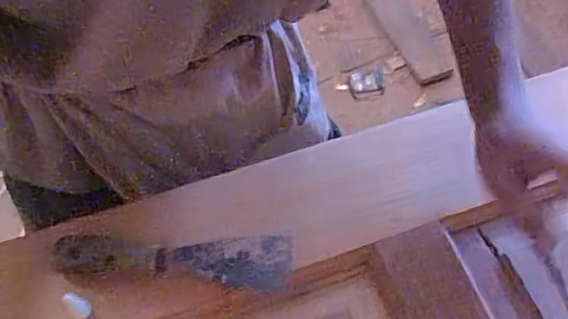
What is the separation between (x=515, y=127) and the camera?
1.436ft

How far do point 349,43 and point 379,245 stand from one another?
1420 millimetres

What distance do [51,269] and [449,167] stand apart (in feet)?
1.02

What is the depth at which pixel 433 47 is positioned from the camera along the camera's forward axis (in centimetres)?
201.5

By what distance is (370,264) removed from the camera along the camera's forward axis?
458 mm

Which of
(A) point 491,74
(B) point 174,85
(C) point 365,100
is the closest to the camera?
(A) point 491,74

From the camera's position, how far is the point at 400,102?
5.809ft

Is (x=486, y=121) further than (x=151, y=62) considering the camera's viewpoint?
No

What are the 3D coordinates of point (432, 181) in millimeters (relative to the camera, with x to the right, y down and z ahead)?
(115, 17, 452)

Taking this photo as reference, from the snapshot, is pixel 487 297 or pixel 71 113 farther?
pixel 71 113

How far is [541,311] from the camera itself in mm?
447

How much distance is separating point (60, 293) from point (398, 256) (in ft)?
0.85

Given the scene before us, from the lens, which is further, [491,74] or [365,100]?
[365,100]

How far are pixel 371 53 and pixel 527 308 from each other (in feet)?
4.73

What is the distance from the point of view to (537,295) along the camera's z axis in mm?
452

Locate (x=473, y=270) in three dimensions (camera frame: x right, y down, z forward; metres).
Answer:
(0.150, 0.088, 0.462)

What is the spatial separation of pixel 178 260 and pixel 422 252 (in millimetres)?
191

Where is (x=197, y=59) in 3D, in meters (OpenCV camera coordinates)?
(-0.077, -0.090, 0.522)

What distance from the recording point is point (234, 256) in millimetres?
455

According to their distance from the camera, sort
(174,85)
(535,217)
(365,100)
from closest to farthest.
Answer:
1. (535,217)
2. (174,85)
3. (365,100)

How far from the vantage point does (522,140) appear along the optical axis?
1.418 ft

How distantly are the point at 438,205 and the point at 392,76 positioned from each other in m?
1.40

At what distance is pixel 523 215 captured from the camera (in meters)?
0.43
